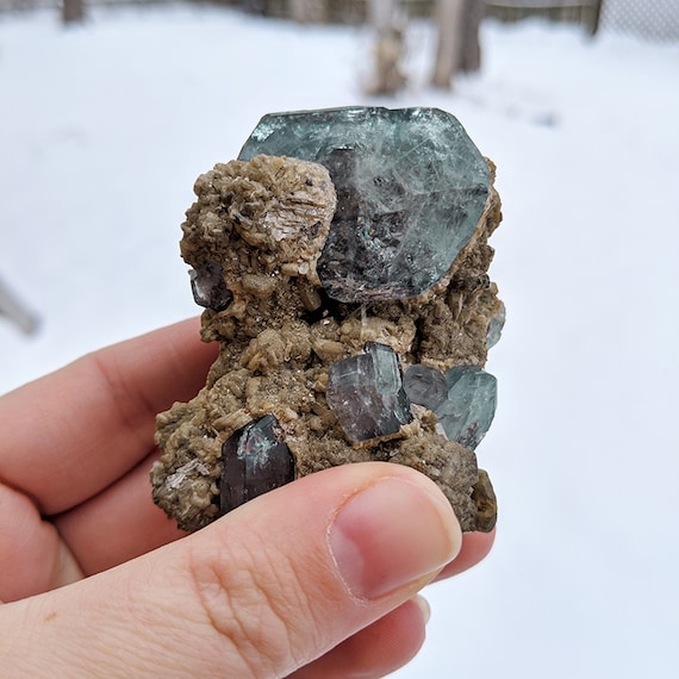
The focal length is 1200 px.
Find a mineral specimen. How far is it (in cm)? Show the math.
Position in the image: (337, 312)
Opposite edges: (212, 519), (402, 112)
Size in the image = sqrt((402 - 212)^2 + (519 - 112)^2) = 449 px
Actual size ≈ 6.5 cm
Distance = focal length * actual size / size in the image = 1200 * 6.5 / 449 = 17.4 cm
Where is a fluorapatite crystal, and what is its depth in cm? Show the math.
Position in the image: (385, 193)
Opposite edges: (306, 112), (452, 262)
Size in the image = sqrt((452 - 306)^2 + (262 - 112)^2) = 209 px
Actual size ≈ 3.0 cm
Distance = focal length * actual size / size in the image = 1200 * 3.0 / 209 = 17.2 cm
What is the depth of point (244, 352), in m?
0.176
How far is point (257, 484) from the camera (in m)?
0.168
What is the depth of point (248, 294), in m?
0.174
